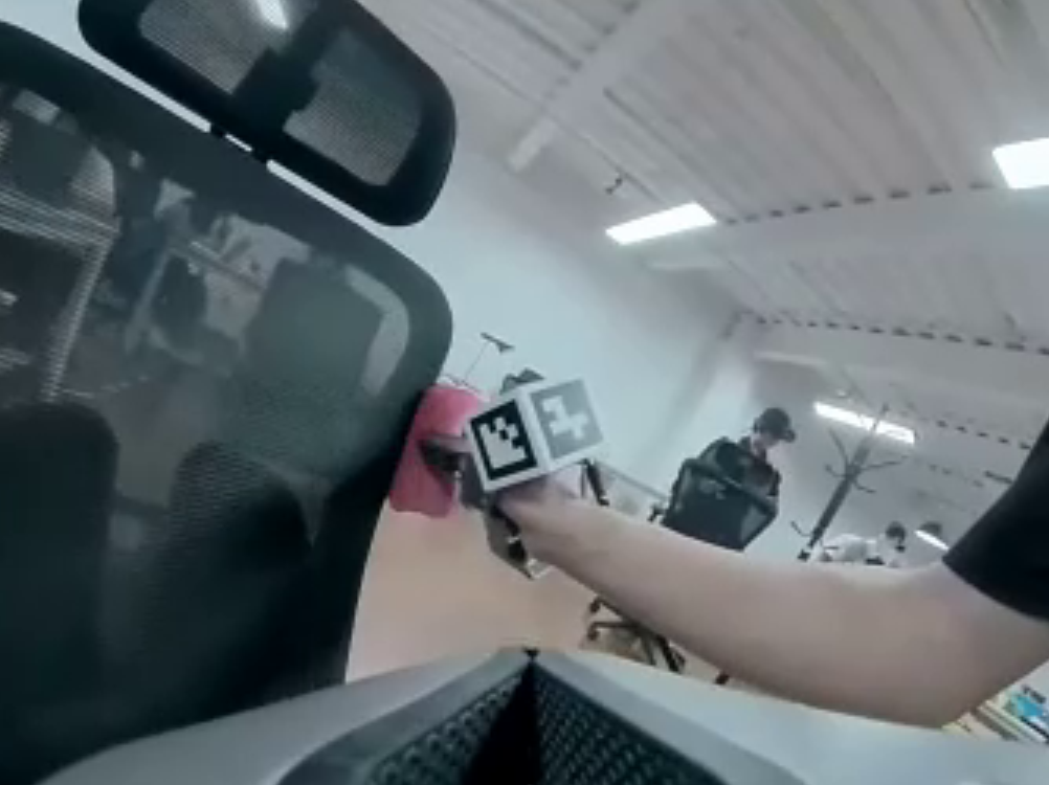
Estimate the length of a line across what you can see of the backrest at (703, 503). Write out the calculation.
True size ≈ 45.3 cm
Opposite edges: (672, 488), (762, 533)
Size in pixels = √((762 − 672)² + (533 − 488)²) = 101 px
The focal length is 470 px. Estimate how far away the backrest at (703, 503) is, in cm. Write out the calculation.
Depth = focal length × true size / size in pixels = 470 × 45.3 / 101 = 210.8 cm
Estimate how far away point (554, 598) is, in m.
2.592
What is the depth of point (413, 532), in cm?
238.4
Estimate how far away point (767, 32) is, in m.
1.521
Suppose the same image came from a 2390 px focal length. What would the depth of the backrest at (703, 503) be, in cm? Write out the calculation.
Depth = focal length × true size / size in pixels = 2390 × 45.3 / 101 = 1072.0 cm
